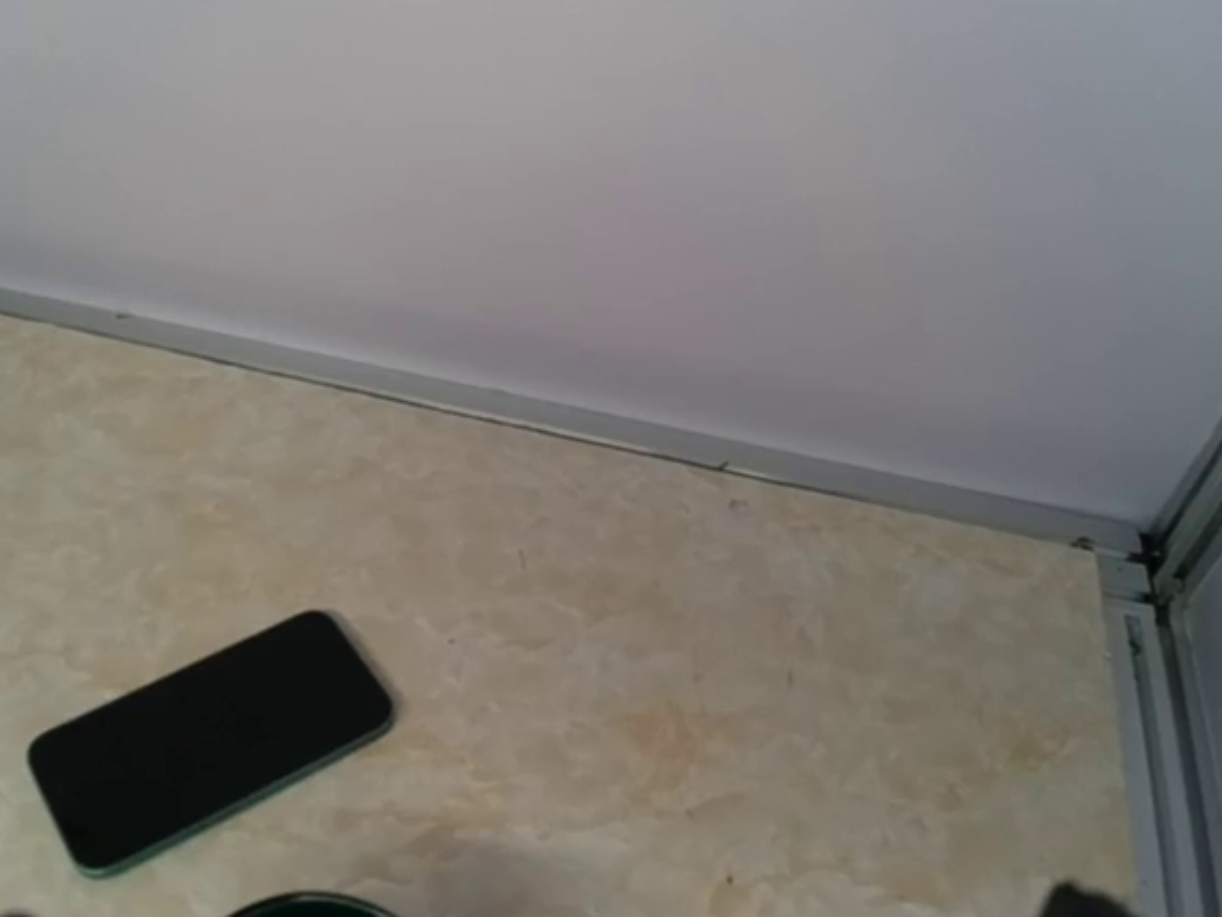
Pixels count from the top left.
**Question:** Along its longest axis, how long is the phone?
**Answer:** 14.6 centimeters

